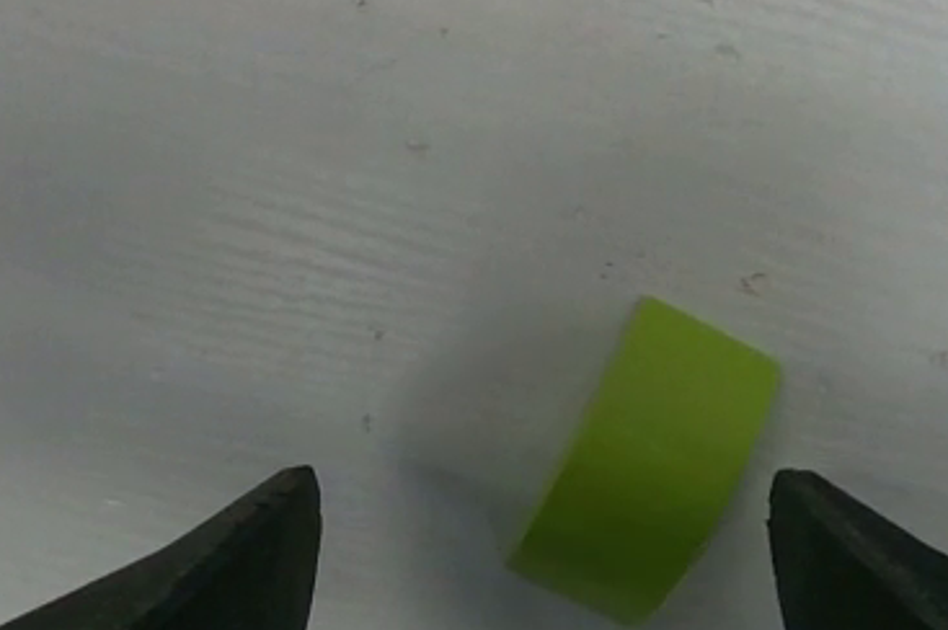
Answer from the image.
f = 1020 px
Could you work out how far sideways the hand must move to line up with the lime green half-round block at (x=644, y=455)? right by 1.4 centimetres
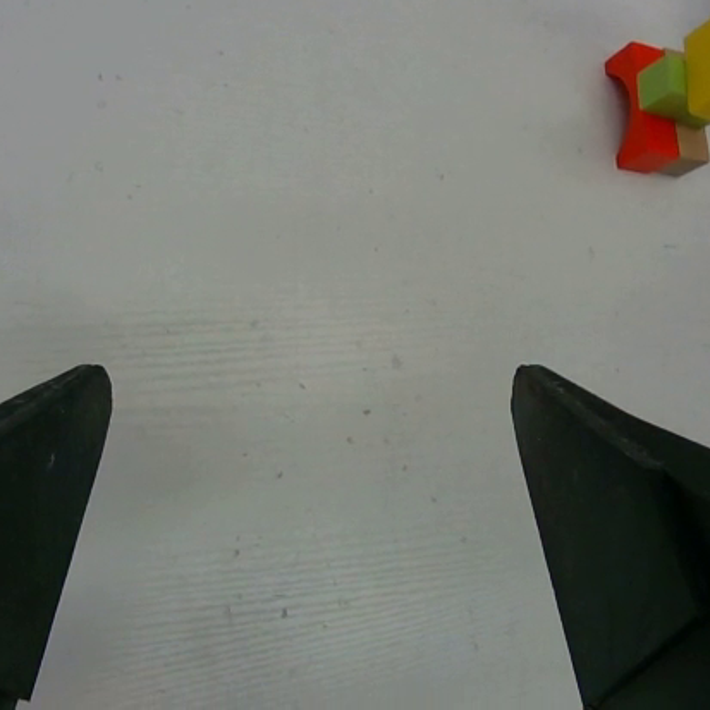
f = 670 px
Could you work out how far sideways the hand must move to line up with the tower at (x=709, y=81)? right by 21.6 centimetres
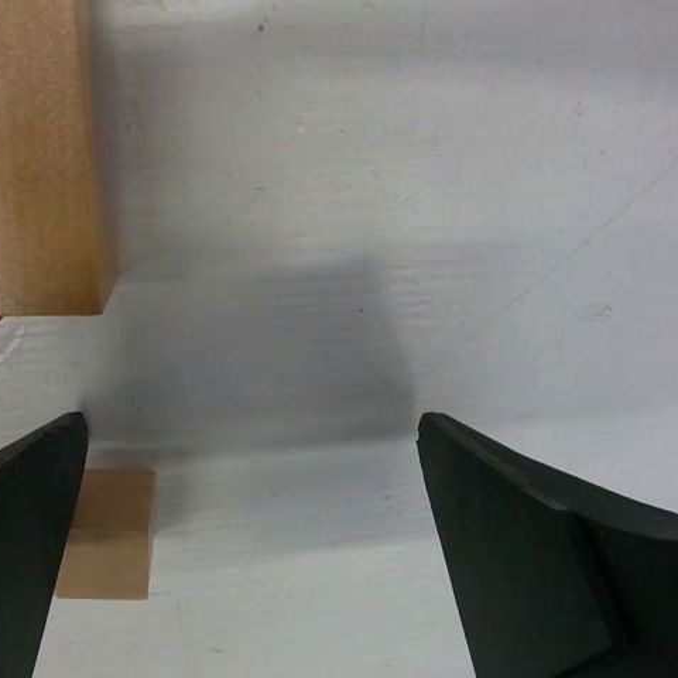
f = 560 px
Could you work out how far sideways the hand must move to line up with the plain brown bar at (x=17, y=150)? left by 4.2 centimetres
